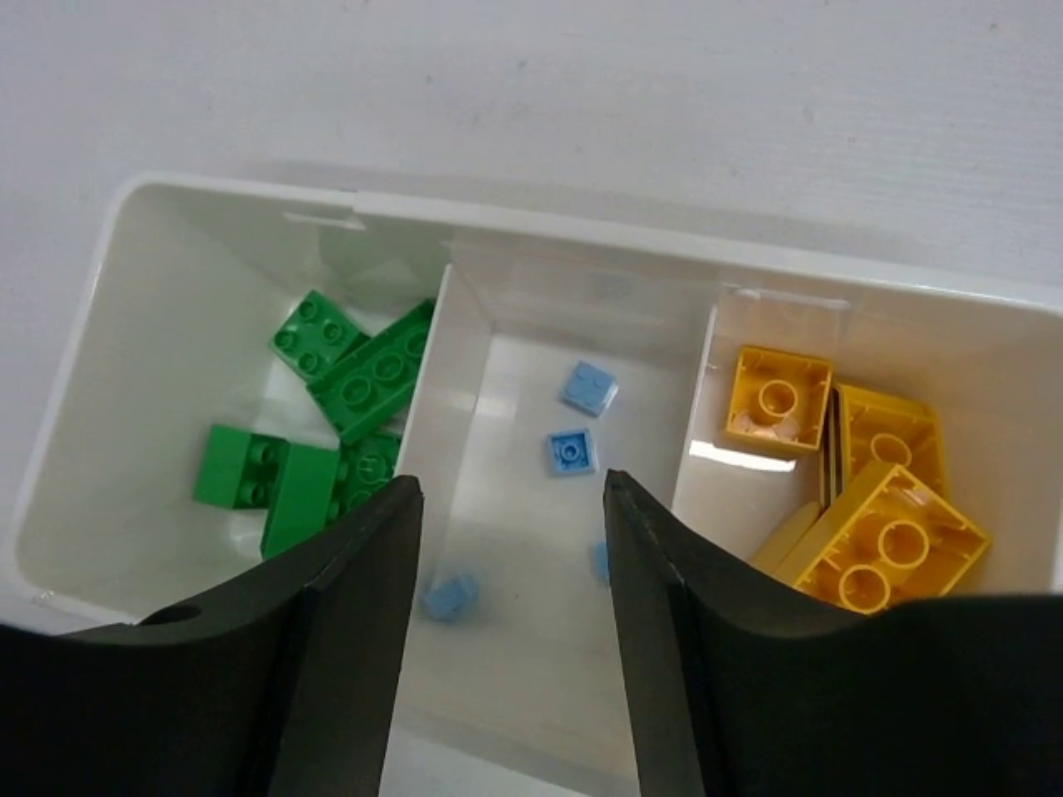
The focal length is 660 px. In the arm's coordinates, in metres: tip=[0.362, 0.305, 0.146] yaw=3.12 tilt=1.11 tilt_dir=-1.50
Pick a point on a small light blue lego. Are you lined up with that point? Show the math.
Small light blue lego: pixel (588, 391)
Where the gripper would land if lowered vertically: (581, 515)
Offset right in the image: about 0.006 m
Offset up in the image: about 0.047 m
Image right, in the arm's axes = (cos(yaw), sin(yaw)) = (cos(3.12), sin(3.12)) = (-1.000, 0.022)
Image up, in the arm's axes = (-sin(yaw), cos(yaw)) = (-0.022, -1.000)
Move = offset right * image right + offset up * image up = 0.006 * (-1.000, 0.022) + 0.047 * (-0.022, -1.000) = (-0.007, -0.047) m
Goal = tip + move = (0.362, 0.305) + (-0.007, -0.047) = (0.355, 0.258) m
Length of the move = sqrt((-0.007)^2 + (-0.047)^2) = 0.048 m
Lined up (within 0.02 m)? 0.048 >= 0.02, so no
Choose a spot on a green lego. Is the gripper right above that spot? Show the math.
Green lego: pixel (316, 336)
Where the gripper would land if lowered vertically: (581, 515)
Offset right in the image: about -0.106 m
Offset up in the image: about 0.076 m
Image right, in the arm's axes = (cos(yaw), sin(yaw)) = (cos(3.12), sin(3.12)) = (-1.000, 0.022)
Image up, in the arm's axes = (-sin(yaw), cos(yaw)) = (-0.022, -1.000)
Move = offset right * image right + offset up * image up = -0.106 * (-1.000, 0.022) + 0.076 * (-0.022, -1.000) = (0.104, -0.078) m
Goal = tip + move = (0.362, 0.305) + (0.104, -0.078) = (0.466, 0.227) m
Length of the move = sqrt(0.104^2 + (-0.078)^2) = 0.130 m
Lined up (within 0.02 m)? 0.130 >= 0.02, so no
